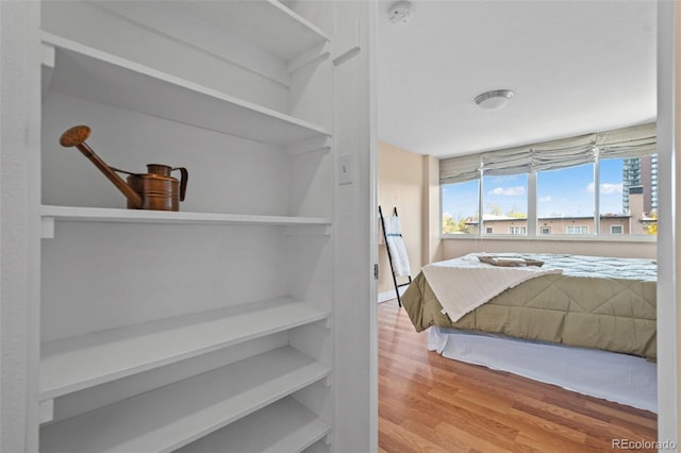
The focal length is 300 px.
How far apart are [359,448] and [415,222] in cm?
419

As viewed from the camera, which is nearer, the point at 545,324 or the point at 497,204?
the point at 545,324

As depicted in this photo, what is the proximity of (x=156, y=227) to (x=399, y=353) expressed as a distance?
2142 millimetres

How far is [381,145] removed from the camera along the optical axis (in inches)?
171

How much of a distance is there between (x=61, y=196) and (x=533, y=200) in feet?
18.0

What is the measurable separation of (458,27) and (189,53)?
1658mm

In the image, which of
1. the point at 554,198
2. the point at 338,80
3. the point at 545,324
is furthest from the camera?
the point at 554,198

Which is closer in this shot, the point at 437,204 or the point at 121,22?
the point at 121,22

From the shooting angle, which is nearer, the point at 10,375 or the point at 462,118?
the point at 10,375

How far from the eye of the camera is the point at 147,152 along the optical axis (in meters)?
1.02

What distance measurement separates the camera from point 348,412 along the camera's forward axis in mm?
1188

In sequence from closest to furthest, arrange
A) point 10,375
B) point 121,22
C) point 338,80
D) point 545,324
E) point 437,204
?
point 10,375, point 121,22, point 338,80, point 545,324, point 437,204

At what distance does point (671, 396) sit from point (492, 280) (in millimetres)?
1493

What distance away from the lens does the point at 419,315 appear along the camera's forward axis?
2.57 metres

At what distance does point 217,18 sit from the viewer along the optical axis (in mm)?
1121

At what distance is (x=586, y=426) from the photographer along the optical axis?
1.60 meters

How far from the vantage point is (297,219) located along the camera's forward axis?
1096mm

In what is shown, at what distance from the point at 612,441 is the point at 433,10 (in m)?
2.50

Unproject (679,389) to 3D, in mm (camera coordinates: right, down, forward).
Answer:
(894, 431, 782)

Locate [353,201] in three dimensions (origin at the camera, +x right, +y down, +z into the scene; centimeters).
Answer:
(5, -10, 118)

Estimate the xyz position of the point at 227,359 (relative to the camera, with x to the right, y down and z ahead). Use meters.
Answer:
(-0.46, 0.55, 1.21)

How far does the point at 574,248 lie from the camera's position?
4262 mm

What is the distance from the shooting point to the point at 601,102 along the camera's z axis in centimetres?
308
